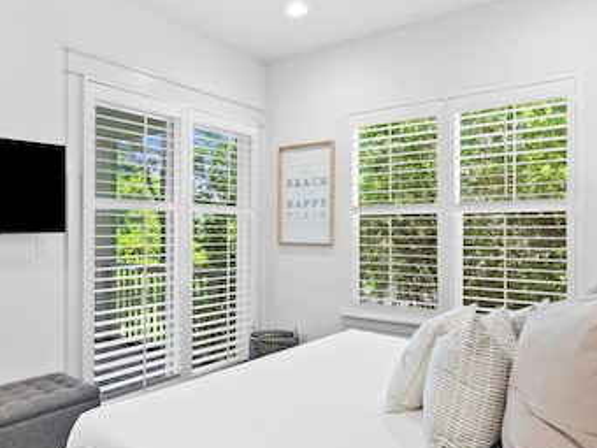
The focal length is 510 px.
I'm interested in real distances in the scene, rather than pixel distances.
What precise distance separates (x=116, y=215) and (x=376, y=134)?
77.8 inches

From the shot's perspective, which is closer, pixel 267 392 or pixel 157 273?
pixel 267 392

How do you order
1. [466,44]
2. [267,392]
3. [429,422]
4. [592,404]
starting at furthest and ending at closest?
1. [466,44]
2. [267,392]
3. [429,422]
4. [592,404]

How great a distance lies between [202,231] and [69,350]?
129 centimetres

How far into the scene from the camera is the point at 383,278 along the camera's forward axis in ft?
12.6

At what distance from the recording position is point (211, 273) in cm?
400

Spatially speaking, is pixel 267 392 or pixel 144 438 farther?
pixel 267 392

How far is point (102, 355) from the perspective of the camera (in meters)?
3.23

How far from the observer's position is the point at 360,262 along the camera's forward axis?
157 inches

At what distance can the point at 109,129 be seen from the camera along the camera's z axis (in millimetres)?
3301

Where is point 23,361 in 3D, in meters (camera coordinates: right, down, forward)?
(-1.55, 0.77, 2.85)

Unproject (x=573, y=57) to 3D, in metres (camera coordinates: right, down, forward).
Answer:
(1.65, -1.00, 3.10)

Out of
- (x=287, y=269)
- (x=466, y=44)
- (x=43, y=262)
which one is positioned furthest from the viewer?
(x=287, y=269)

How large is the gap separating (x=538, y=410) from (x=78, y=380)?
2.48m

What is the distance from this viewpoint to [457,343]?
1.50m

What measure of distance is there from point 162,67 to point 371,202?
182 centimetres

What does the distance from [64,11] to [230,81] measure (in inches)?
56.3

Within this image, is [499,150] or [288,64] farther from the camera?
[288,64]

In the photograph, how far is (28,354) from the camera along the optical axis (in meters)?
2.88

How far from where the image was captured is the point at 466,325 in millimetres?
1514

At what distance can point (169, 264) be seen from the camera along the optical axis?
12.0 feet

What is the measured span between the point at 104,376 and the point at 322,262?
6.02 ft

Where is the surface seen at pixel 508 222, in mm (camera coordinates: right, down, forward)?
(1353, -9, 3310)
